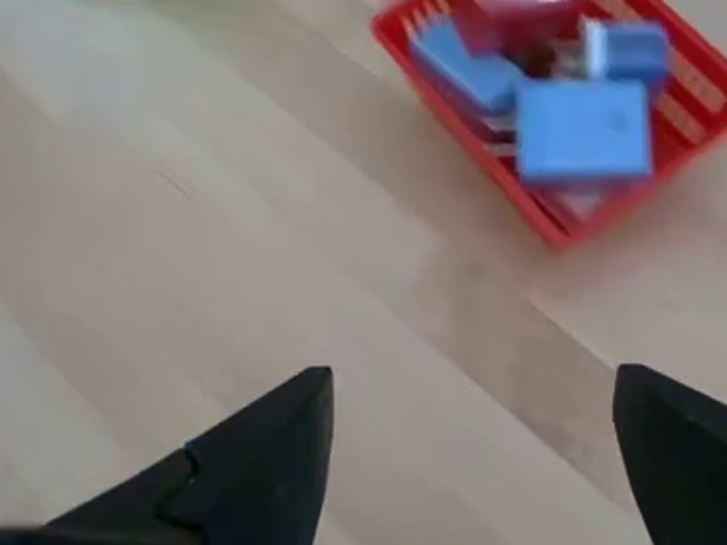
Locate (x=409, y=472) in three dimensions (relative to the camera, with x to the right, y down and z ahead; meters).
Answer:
(0.022, 0.095, 0.300)

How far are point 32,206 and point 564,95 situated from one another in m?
0.31

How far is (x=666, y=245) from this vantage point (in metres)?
0.31

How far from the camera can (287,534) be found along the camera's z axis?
0.268 ft

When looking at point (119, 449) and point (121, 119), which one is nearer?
point (119, 449)

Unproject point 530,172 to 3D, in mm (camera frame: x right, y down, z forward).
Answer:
(73, -44, 276)

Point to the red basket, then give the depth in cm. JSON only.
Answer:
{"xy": [567, 77], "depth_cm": 29.7}

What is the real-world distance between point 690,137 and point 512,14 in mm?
109

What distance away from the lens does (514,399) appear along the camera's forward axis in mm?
301

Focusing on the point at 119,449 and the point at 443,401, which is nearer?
the point at 443,401

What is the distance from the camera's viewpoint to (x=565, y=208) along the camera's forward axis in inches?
11.74

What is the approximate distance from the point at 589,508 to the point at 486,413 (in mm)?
62

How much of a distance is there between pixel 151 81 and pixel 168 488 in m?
0.38

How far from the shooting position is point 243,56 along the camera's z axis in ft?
1.30

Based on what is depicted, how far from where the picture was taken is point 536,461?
0.29 meters

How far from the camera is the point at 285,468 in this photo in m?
0.08

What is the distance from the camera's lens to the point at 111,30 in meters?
0.42

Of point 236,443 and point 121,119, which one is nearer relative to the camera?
point 236,443
